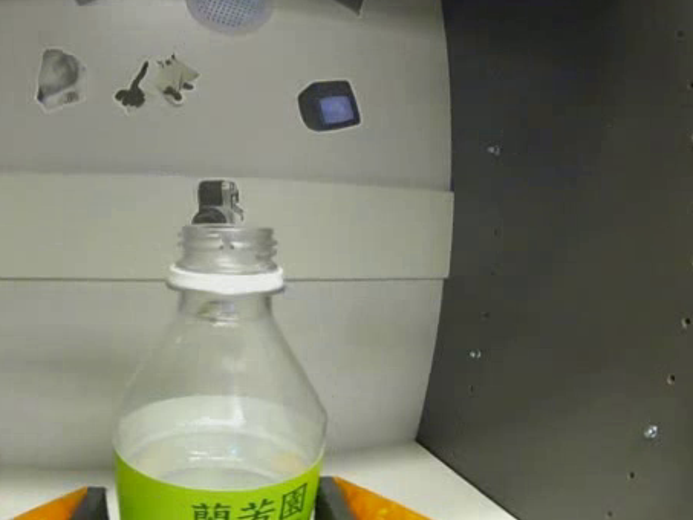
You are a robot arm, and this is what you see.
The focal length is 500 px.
- Tell me: the spot at pixel (601, 361) or the spot at pixel (176, 380), which is nearer the camera?
- the spot at pixel (176, 380)
- The spot at pixel (421, 481) is further than the spot at pixel (49, 280) by how much? Measure in meters.
- 0.08 m
- Give me the direct distance from the spot at pixel (575, 266) to the spot at pixel (49, 280). Measure in meters.
- 0.33 m
- What depth does the camera see the spot at pixel (583, 146) at? Measure in meters.
- 0.27 m
- How far away does the pale back panel at (210, 127) sit from the point where this was shot? Measure in meters.
- 0.30 m
- The spot at pixel (176, 380) is how far from the pale back panel at (210, 127)? Measure in meters.
- 0.24 m
- Depth to the spot at pixel (575, 266), please. Measure in meters.
- 0.28 m
- Is the spot at pixel (407, 80) more distant from the camera than 0.2 m? Return a boolean.
- true
